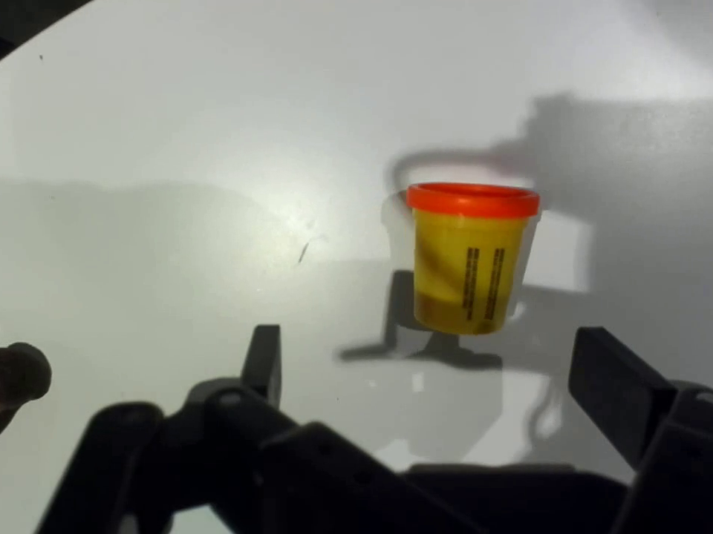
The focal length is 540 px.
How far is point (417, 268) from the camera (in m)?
0.224
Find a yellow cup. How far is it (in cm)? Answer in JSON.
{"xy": [473, 216], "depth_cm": 19.9}
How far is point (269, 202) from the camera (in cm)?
26.2
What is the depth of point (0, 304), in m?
0.296
